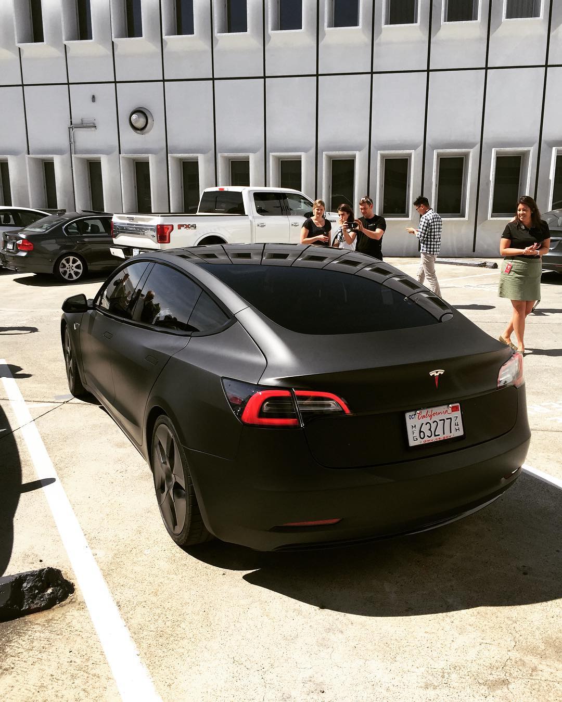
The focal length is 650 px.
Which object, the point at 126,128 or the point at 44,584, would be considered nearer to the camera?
the point at 44,584

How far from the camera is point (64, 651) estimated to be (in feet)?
9.08

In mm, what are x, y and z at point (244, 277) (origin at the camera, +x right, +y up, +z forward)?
(-213, 427, 3770)

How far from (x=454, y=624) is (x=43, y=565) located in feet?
6.83

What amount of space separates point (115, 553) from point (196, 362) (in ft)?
3.85

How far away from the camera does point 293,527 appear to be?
2.91m

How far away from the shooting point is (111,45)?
2108cm

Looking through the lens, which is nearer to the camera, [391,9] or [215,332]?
[215,332]

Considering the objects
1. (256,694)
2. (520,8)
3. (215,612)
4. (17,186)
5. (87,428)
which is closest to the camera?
(256,694)

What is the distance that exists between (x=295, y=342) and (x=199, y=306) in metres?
0.83

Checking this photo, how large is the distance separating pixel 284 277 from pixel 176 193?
1876 centimetres

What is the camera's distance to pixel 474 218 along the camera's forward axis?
779 inches

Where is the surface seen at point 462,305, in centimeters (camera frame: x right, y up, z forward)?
(330, 83, 1180)

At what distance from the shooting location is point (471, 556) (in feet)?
11.4

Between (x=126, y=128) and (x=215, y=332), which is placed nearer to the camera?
(x=215, y=332)

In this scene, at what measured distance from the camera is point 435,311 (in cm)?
375

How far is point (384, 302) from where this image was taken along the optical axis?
370 centimetres

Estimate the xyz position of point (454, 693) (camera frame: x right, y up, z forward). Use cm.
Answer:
(67, -132, 250)

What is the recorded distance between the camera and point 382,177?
66.2ft

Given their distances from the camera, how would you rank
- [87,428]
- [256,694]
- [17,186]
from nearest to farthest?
[256,694]
[87,428]
[17,186]

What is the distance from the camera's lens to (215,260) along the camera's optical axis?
4.07 metres

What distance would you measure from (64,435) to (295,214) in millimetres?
11380

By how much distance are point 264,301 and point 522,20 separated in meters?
18.9
